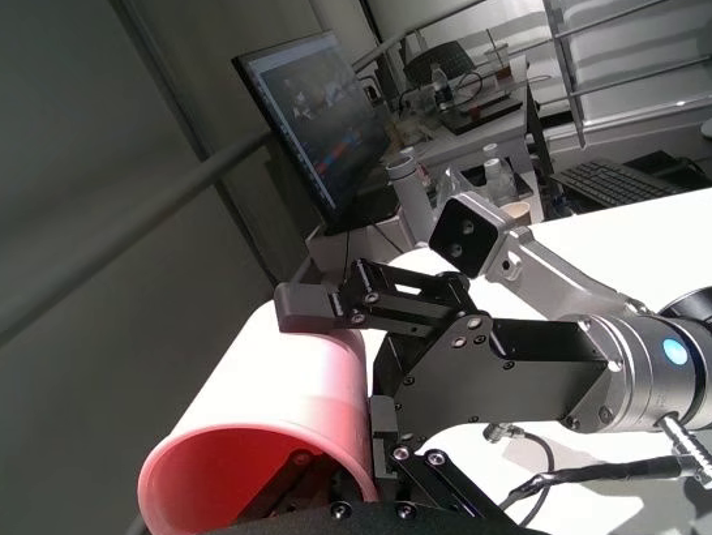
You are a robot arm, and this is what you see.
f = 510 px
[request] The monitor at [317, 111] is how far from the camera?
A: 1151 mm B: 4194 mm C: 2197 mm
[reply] A
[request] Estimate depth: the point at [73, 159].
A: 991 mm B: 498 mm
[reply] A
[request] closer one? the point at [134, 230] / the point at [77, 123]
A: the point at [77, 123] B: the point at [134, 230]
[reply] B
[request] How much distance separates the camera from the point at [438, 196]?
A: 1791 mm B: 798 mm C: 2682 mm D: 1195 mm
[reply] D
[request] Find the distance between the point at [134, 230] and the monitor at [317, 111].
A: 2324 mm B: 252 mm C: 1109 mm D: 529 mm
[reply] D
